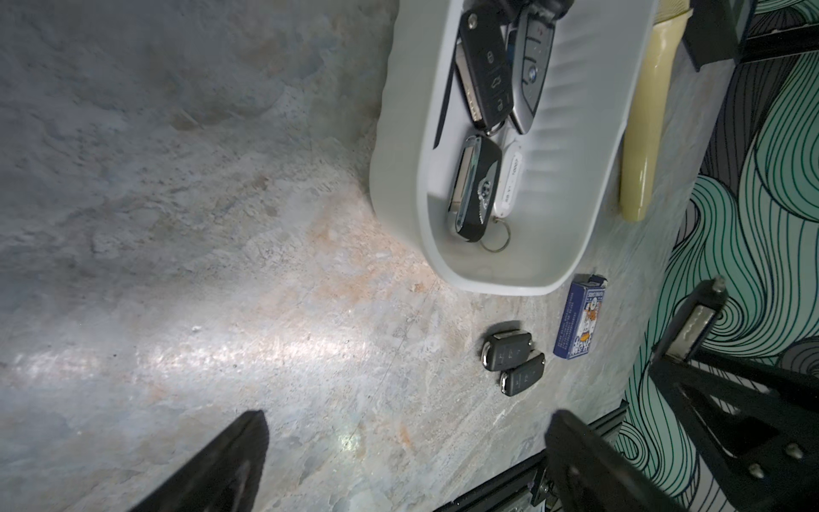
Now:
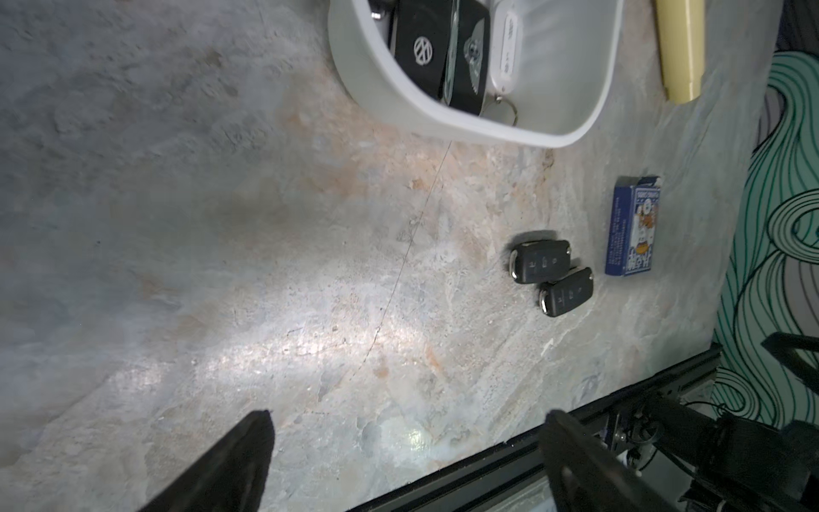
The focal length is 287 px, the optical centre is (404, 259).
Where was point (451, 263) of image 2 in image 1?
[434, 352]
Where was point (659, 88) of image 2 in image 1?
[615, 204]
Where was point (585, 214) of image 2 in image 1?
[546, 305]
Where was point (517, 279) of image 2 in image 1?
[486, 366]
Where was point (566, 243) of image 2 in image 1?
[529, 335]
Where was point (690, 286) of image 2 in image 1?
[613, 357]
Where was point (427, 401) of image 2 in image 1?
[394, 474]
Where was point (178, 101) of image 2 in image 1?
[219, 220]
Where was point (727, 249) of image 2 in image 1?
[644, 326]
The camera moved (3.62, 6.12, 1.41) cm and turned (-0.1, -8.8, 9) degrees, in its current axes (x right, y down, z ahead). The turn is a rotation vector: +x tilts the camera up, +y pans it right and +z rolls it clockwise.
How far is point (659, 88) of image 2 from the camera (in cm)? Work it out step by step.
Same point in image 1: (615, 204)
Lens distortion: small, but non-square pixels can throw off triangulation
Estimated depth ≈ 31.7 cm
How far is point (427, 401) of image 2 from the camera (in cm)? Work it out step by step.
Same point in image 1: (394, 474)
Lens distortion: small, but non-square pixels can throw off triangulation
Estimated depth ≈ 22.3 cm
